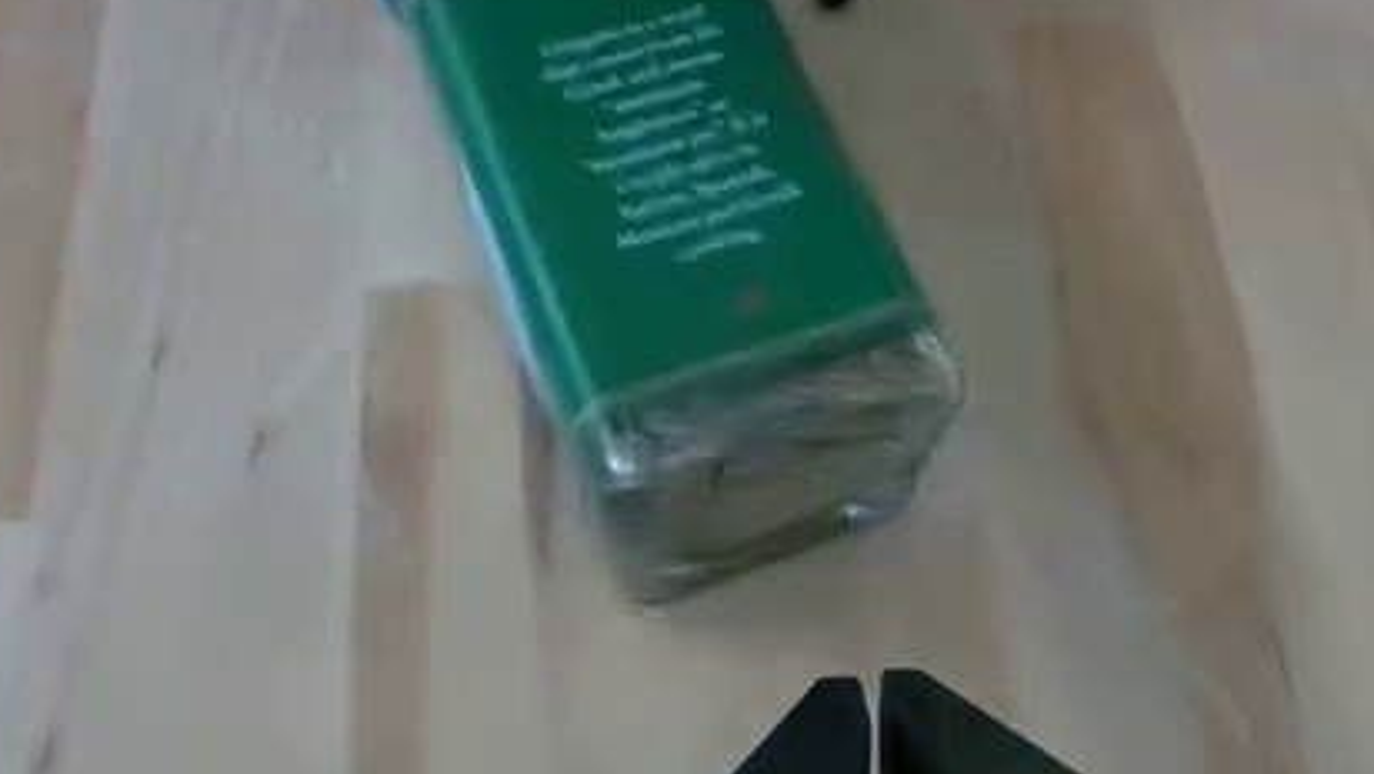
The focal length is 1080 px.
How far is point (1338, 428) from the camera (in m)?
0.163
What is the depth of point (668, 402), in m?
0.113
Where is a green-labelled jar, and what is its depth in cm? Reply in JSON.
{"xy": [738, 361], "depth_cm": 11.4}
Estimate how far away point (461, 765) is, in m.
0.137
